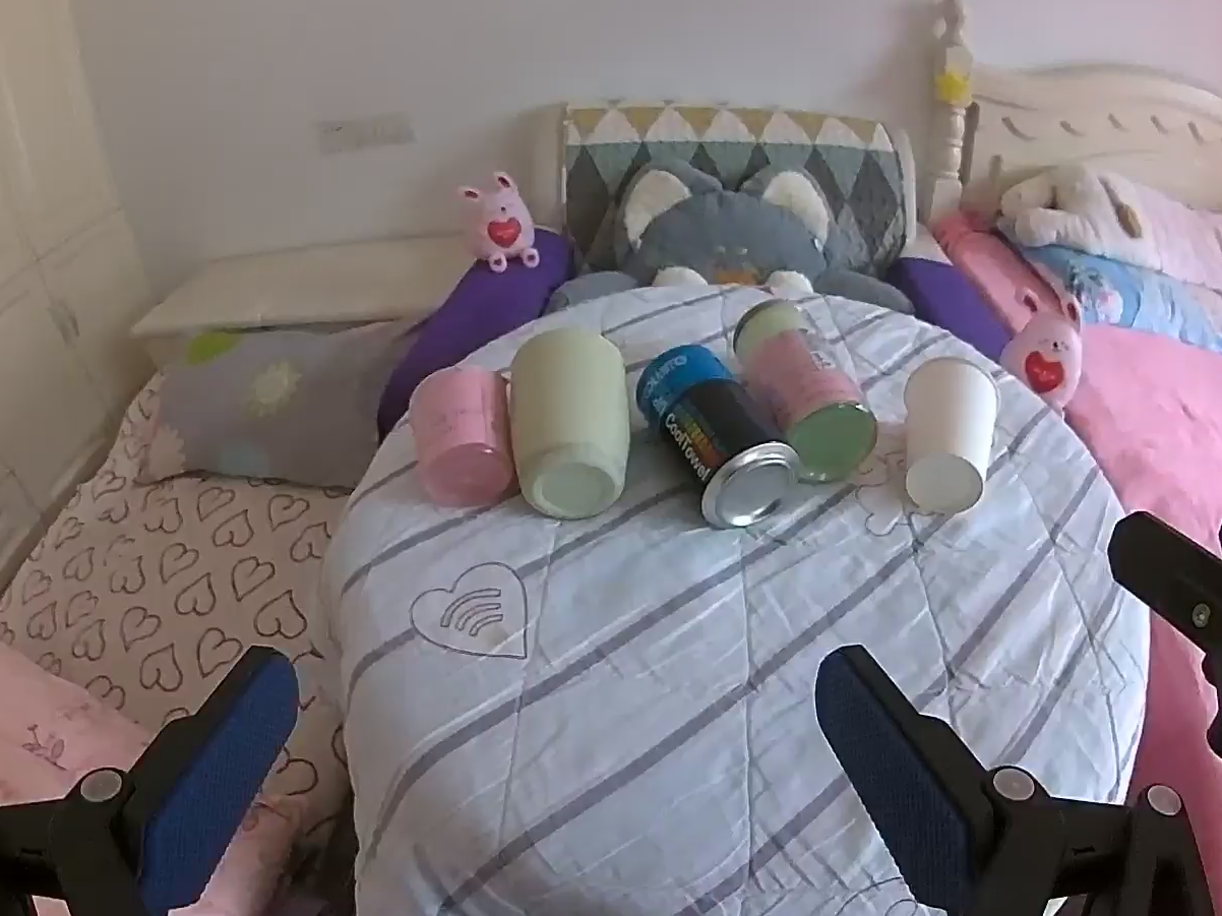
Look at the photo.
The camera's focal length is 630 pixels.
<question>I need the length of the pink cup near <457, 434>.</question>
<answer>roughly 0.088m</answer>
<question>Looking at this photo, what's the depth of the striped quilt near <669, 666>?</question>
<answer>roughly 0.291m</answer>
<question>What's the camera depth reading for the pale green cup near <572, 424>?</question>
<answer>roughly 0.351m</answer>
<question>Quick check: the pink cup near <457, 434> wider than 0.027m? Yes or no?</question>
<answer>yes</answer>
<question>Report the depth value at the grey cat cushion near <730, 239>.</question>
<answer>roughly 0.961m</answer>
<question>how far the white paper cup near <950, 434> from the pink cup near <457, 434></question>
<answer>roughly 0.297m</answer>
<question>Please give distance of the heart-print bed near <159, 574> from the grey cat cushion near <730, 239>.</question>
<answer>roughly 1.143m</answer>
